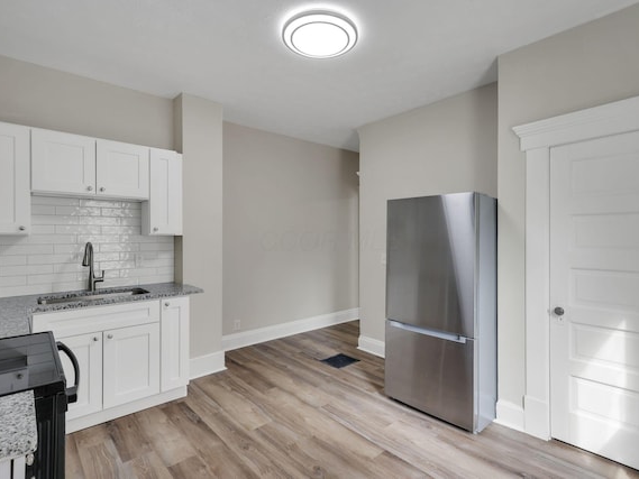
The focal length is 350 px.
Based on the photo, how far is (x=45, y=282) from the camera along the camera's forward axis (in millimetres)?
2797

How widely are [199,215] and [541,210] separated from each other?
2.92 metres

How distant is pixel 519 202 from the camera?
2.42m

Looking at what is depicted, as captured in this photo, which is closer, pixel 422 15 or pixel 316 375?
pixel 422 15

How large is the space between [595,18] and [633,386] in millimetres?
2226

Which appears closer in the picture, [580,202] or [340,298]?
[580,202]

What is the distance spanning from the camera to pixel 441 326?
8.38 feet

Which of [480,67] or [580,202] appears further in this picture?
[480,67]

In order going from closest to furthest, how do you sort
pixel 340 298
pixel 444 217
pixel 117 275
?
pixel 444 217, pixel 117 275, pixel 340 298

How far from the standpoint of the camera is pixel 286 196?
4739mm

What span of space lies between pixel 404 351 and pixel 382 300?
3.98 ft

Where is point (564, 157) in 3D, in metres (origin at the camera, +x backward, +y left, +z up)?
(-2.20, -1.60, 0.53)

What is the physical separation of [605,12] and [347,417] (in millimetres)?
3182

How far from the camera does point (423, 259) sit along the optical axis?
2665 mm

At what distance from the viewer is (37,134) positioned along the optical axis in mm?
2545

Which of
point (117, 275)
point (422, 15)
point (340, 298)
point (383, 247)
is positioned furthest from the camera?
point (340, 298)

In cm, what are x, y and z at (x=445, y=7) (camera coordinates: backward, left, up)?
(-202, -75, 138)

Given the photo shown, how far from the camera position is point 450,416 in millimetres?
2497

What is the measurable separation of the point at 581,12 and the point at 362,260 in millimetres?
2932

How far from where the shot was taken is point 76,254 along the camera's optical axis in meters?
2.94

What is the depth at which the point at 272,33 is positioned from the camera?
2.32m

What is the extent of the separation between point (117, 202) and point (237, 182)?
56.3 inches

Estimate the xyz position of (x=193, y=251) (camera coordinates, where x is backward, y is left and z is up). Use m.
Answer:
(-3.39, 1.21, -0.12)
